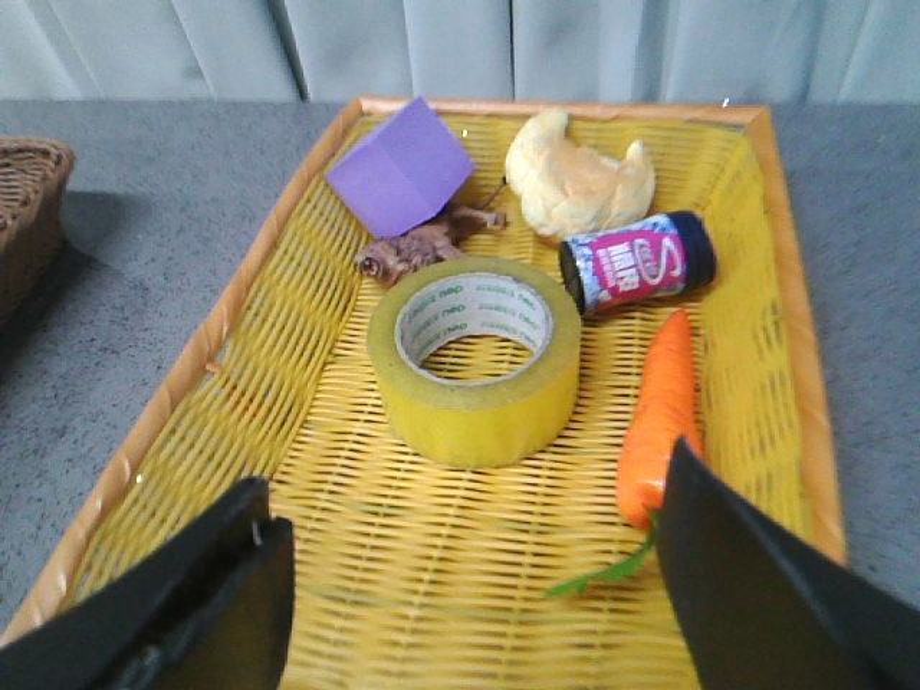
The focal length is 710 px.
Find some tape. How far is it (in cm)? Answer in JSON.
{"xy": [475, 361], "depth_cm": 41.8}
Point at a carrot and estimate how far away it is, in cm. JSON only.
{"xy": [661, 410], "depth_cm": 33.6}
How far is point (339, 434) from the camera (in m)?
0.389
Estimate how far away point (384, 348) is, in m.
0.363
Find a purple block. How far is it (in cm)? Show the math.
Pixel: (404, 164)
Edges: (354, 214), (452, 132)
Size in pixels = sqrt((452 - 354)^2 + (214 - 132)^2) = 128 px
Real size: about 8.3 cm
Distance = focal length * real size / size in pixels = 710 * 8.3 / 128 = 46.0 cm
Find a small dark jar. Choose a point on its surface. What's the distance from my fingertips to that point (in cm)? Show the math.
Where the fingertips would meet: pixel (473, 522), depth: about 11.7 cm
Small dark jar: pixel (640, 262), depth: about 39.7 cm
Forward = object depth - fingertip depth = 39.7 - 11.7 = 28.0 cm
Right of the fingertips: about 10.1 cm
Down from the fingertips: about -6.9 cm
Total distance = sqrt(forward^2 + right^2 + down^2) = sqrt(28.0^2 + 10.1^2 + (-6.9)^2) = 30.6 cm
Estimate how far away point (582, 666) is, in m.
0.286
